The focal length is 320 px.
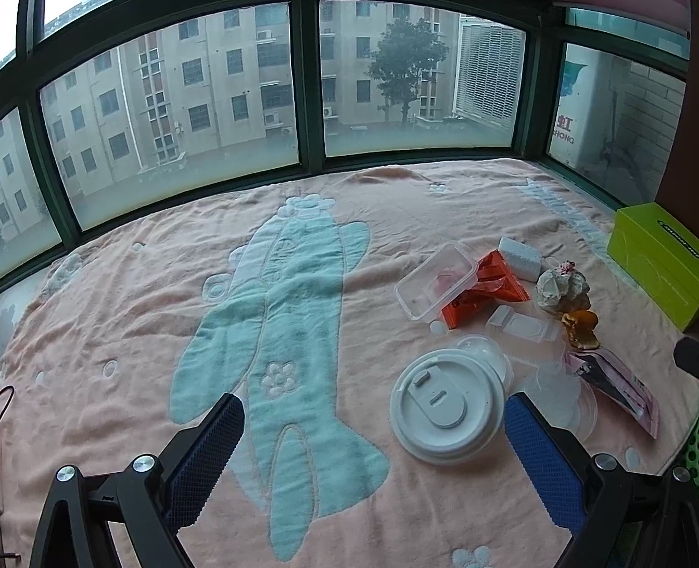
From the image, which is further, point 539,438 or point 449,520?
point 449,520

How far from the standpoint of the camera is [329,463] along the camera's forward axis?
0.222 metres

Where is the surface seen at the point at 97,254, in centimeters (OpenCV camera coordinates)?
(-50.7, -6.8, 49.3)

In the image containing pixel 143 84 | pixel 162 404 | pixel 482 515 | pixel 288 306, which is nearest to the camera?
pixel 482 515

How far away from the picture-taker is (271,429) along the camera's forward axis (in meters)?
0.248

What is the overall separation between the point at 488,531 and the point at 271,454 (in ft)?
0.599

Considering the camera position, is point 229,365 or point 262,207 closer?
point 229,365

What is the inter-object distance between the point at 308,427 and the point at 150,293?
30.9cm

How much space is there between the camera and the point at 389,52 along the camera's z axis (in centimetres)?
56.5

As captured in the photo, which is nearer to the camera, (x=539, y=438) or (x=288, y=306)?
(x=539, y=438)

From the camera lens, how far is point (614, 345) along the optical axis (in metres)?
0.277

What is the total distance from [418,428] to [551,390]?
145 mm

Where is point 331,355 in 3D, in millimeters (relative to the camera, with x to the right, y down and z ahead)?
(-18, 69, 306)

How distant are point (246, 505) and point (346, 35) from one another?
759 mm

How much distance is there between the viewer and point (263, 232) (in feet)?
1.601

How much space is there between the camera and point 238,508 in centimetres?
19.3

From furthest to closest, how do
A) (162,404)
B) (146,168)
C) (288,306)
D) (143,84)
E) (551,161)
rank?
(551,161), (146,168), (143,84), (288,306), (162,404)

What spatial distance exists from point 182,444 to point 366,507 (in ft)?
0.574

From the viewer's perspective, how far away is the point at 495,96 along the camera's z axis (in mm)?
695

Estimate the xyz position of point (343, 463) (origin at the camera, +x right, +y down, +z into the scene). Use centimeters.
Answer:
(-0.7, 13.9, 22.2)

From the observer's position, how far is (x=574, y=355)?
24.7 centimetres

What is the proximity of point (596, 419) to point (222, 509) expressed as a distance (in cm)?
34.1

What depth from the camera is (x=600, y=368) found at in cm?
22.3
